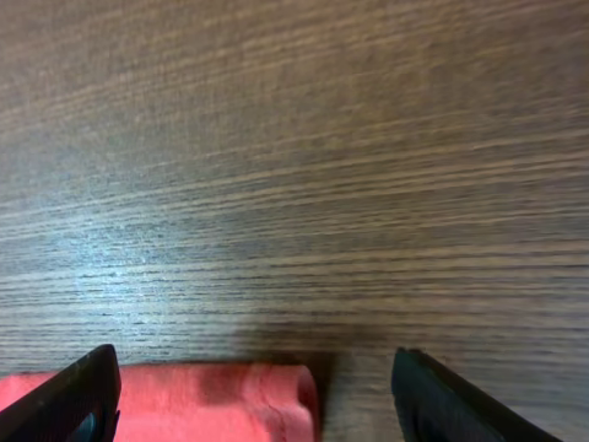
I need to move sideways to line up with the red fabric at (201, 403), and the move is 2 centimetres to the left.
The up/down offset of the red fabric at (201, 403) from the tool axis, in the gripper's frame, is 3 centimetres down.
